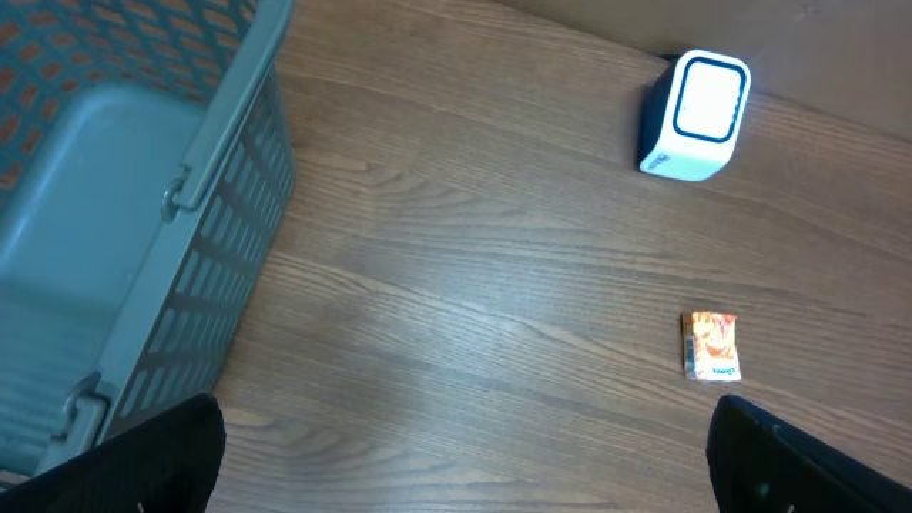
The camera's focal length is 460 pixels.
**How much is the width of the small orange packet? Tell me briefly.**
About 2.1 in, judging by the image.

**Can you tell how far the grey basket is from the camera? Tell me briefly.**
18.6 in, roughly.

